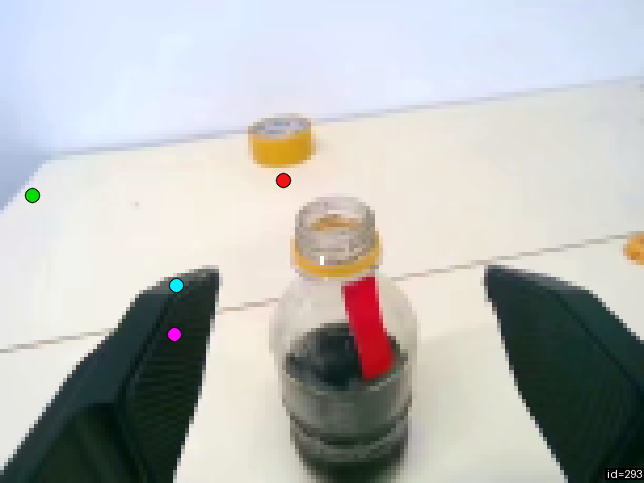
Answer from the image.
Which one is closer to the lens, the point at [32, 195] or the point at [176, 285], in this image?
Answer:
Of the point at [32, 195] and the point at [176, 285], the one in front from the camera's view is the point at [176, 285].
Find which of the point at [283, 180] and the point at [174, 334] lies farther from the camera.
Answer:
Between the point at [174, 334] and the point at [283, 180], the one that lies farther from the camera is the point at [283, 180].
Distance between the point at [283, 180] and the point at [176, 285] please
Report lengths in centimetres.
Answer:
Measured in 3D, the distance from the point at [283, 180] to the point at [176, 285] is 40.5 centimeters.
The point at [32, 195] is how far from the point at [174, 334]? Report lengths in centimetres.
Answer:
The distance of the point at [174, 334] from the point at [32, 195] is about 55.6 centimeters.
